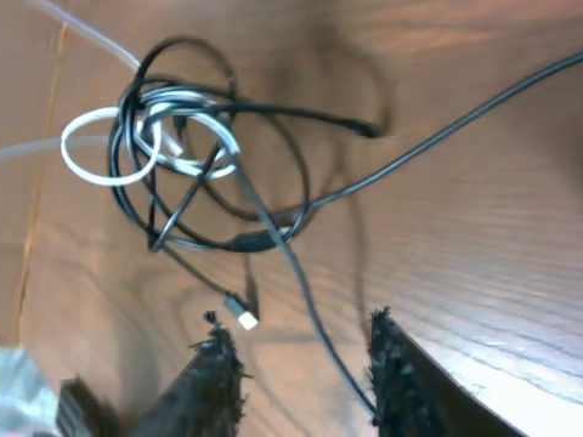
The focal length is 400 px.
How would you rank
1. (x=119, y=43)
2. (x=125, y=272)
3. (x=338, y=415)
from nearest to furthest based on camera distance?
1. (x=338, y=415)
2. (x=125, y=272)
3. (x=119, y=43)

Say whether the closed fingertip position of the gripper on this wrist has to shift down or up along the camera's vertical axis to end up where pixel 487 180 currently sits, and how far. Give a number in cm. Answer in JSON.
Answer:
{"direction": "up", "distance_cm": 5.3}

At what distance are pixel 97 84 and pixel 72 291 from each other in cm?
32.5

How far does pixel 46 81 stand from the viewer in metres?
0.776

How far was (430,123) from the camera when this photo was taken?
0.220m

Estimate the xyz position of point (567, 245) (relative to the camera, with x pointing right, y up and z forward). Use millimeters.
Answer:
(120, -12, 170)

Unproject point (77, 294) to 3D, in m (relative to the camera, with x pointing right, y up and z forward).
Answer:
(-0.321, -0.114, 0.587)

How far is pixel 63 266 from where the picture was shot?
25.18 inches

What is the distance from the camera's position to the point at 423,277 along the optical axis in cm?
21.5

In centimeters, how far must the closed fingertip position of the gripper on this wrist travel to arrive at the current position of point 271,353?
20.7

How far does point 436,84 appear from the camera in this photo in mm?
220

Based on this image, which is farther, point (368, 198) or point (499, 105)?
point (368, 198)

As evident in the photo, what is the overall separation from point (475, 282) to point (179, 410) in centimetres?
17.2

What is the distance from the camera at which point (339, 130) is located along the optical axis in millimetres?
266

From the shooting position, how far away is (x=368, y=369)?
0.076m

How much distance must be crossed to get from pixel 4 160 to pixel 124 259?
46.4 centimetres

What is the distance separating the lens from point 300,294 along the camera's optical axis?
10.88 inches

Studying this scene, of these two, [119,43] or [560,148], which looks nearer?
[560,148]

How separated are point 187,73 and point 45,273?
509 millimetres

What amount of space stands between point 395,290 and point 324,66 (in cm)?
16.4

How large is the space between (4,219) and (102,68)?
390 millimetres

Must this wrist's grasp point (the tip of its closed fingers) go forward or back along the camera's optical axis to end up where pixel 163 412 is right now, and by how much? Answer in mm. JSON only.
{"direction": "back", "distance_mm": 32}

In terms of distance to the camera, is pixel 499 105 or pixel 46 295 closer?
pixel 499 105

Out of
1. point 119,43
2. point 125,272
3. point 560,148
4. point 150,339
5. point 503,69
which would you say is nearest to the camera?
point 560,148

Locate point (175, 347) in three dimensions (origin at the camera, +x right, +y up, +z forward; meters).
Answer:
(-0.113, -0.126, 0.382)

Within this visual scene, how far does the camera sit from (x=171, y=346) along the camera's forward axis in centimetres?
38.8

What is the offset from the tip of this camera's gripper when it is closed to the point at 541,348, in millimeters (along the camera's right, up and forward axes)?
(111, -23, 78)
